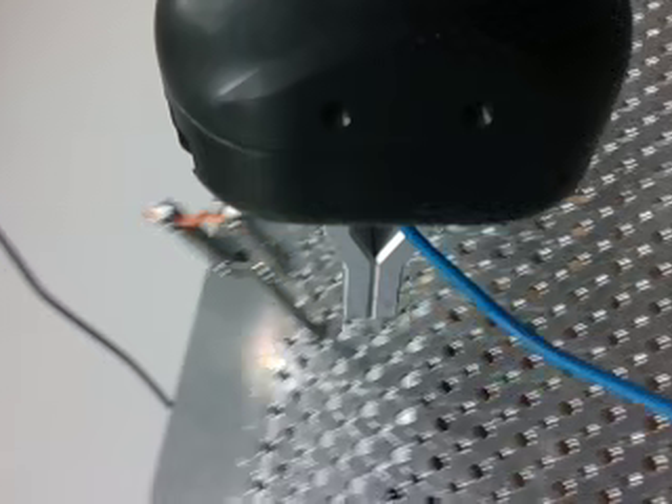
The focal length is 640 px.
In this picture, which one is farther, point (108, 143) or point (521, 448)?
point (108, 143)

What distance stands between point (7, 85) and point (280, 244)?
47.74 inches

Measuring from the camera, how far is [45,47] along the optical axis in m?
1.347

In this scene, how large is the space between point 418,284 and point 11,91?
126.3cm

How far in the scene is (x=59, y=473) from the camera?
3.474 feet

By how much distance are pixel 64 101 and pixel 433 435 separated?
47.33 inches

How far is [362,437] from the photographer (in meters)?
0.336

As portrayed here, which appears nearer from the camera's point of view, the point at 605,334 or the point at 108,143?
the point at 605,334

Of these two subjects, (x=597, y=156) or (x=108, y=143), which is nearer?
(x=597, y=156)

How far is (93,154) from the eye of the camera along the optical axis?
123.8cm

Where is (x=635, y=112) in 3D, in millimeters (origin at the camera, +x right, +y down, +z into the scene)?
(170, -79, 371)

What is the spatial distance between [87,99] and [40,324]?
455 millimetres

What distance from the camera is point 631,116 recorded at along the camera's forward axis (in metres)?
0.371

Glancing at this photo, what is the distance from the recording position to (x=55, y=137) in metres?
1.268

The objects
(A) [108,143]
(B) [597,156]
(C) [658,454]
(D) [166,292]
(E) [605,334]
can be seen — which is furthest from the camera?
(A) [108,143]

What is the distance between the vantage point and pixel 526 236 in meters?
0.358

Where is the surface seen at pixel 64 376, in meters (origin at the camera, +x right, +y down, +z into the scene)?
(-0.481, 0.221, 1.117)

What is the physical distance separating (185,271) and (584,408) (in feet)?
2.916

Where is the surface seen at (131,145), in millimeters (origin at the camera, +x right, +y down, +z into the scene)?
(-392, -203, 1224)

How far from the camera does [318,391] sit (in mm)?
349

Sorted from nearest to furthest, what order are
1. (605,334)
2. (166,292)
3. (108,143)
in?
1. (605,334)
2. (166,292)
3. (108,143)

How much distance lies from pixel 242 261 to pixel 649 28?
294 mm

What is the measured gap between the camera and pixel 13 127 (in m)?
1.301
